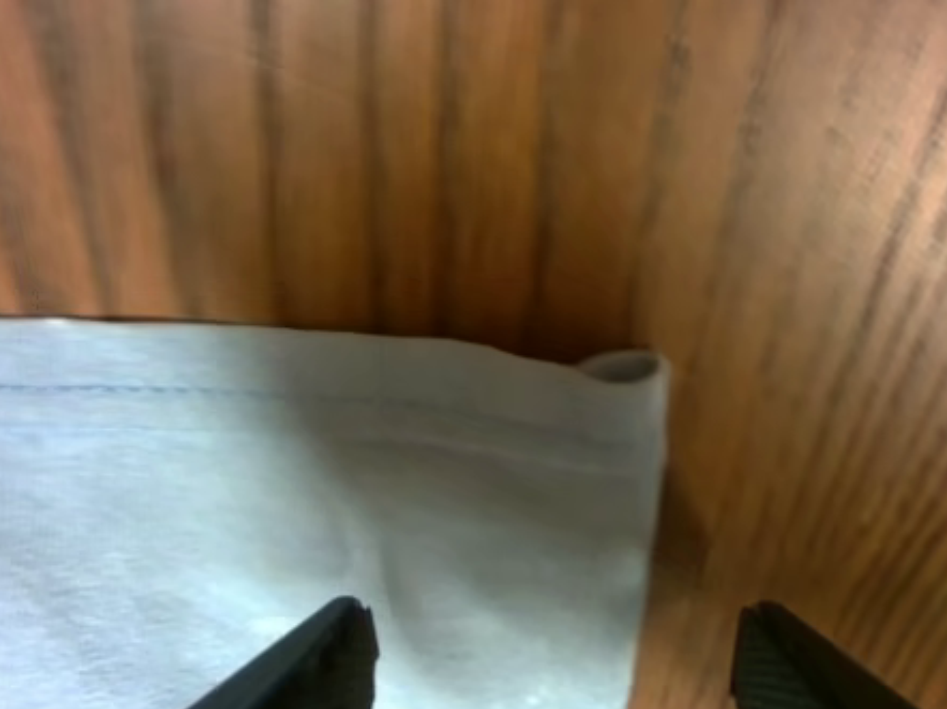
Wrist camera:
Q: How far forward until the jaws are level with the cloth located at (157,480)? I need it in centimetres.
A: 1.2 centimetres
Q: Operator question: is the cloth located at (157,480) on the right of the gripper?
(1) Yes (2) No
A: (2) No
